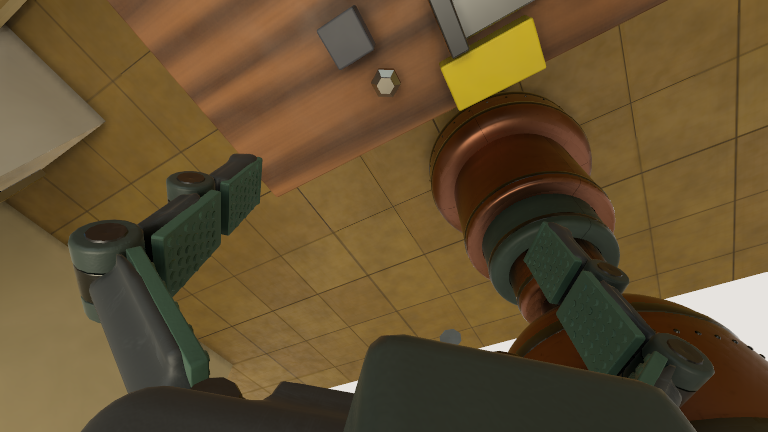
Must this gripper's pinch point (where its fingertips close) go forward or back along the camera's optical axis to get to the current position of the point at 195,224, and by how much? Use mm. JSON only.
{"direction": "back", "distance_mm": 61}

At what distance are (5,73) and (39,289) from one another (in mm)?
941

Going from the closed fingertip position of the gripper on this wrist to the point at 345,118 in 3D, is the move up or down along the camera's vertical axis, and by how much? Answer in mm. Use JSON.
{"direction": "up", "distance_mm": 97}

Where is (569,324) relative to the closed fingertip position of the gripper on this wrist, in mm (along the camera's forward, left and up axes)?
(-36, -65, -45)

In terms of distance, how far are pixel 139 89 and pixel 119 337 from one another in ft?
4.723

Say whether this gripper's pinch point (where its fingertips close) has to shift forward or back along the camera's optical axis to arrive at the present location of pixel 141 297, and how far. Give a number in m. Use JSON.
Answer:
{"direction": "back", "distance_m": 0.094}

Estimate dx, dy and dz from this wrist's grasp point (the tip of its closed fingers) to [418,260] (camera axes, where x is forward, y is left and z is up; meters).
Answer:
(1.435, -0.152, -0.209)

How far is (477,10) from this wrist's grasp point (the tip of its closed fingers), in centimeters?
20.8

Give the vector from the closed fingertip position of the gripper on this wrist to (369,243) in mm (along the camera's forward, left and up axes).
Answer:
(1386, 74, -126)

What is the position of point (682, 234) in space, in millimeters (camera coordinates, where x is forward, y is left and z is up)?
(1460, -1261, -78)

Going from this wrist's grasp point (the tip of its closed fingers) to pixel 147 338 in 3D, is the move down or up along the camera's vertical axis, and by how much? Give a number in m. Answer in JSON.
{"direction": "down", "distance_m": 0.028}

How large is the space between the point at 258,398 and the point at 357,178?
1.962m

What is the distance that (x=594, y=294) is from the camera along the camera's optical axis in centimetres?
12.7

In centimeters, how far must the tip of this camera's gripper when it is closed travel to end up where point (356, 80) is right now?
20.5

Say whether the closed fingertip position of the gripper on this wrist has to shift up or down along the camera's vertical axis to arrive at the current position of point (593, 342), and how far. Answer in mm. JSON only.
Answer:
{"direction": "down", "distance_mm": 47}

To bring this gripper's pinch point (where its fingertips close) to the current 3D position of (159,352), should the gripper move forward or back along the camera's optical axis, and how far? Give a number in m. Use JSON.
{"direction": "back", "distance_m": 0.102}

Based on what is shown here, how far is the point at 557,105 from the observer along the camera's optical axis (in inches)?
43.98

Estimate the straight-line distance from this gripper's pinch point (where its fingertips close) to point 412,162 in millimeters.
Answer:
1162

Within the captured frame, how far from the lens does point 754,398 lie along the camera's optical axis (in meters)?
0.375

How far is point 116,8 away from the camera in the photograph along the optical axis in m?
0.302
